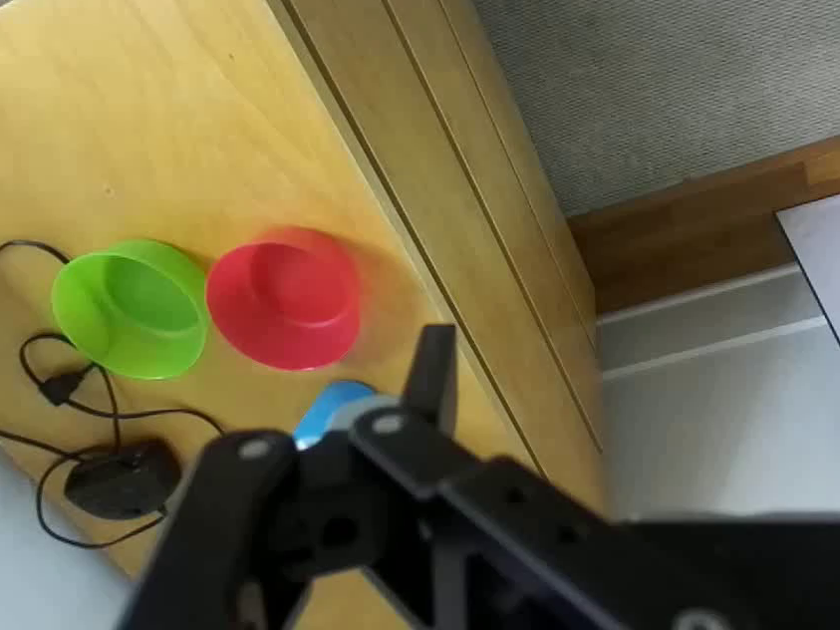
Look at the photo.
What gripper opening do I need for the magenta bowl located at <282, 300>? Approximately 0.117 m.
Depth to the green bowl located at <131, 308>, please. Approximately 0.618 m.
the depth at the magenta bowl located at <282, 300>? Approximately 0.604 m.
